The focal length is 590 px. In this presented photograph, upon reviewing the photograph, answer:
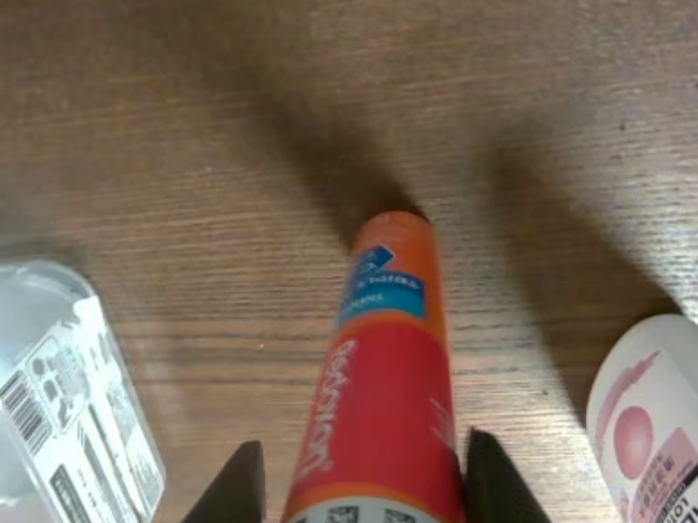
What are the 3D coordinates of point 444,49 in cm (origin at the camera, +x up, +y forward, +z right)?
(6.0, 16.6, 2.7)

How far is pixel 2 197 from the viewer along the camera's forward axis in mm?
195

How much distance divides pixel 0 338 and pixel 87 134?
0.07 meters

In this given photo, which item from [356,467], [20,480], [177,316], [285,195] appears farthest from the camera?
[177,316]

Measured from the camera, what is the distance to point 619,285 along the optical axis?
0.635 ft

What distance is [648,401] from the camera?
0.17 m

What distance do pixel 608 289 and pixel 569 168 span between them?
0.147 feet

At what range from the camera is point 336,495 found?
0.08m

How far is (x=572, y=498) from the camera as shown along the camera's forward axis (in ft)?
0.77

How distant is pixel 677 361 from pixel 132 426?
181 mm

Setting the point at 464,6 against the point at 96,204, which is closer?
the point at 464,6

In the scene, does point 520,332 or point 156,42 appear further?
point 520,332

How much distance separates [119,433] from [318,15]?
15.0 cm

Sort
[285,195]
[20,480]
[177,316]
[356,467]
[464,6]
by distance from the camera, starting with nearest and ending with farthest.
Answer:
[356,467] < [20,480] < [464,6] < [285,195] < [177,316]

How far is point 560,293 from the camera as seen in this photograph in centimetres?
19.6

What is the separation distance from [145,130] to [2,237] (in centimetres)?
6.9

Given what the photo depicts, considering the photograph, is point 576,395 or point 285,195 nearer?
point 285,195

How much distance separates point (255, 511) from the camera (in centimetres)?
7.6

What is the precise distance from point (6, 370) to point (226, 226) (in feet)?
0.26

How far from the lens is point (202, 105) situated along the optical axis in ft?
0.58

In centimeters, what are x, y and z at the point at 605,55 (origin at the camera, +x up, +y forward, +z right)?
(5.8, 16.4, 7.1)

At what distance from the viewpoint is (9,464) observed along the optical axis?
134 millimetres

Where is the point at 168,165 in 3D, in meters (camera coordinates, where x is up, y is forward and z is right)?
(0.031, 0.186, -0.058)
